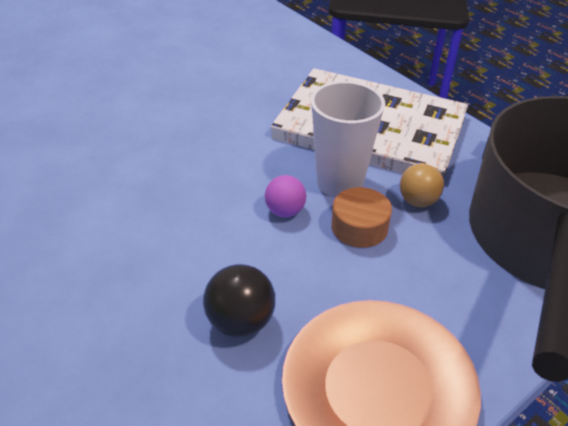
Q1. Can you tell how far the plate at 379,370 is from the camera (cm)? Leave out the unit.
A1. 45.8

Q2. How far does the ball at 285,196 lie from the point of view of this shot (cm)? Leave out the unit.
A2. 55.5

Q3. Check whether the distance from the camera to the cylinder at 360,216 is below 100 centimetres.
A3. Yes.

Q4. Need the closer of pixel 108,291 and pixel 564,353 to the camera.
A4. pixel 564,353

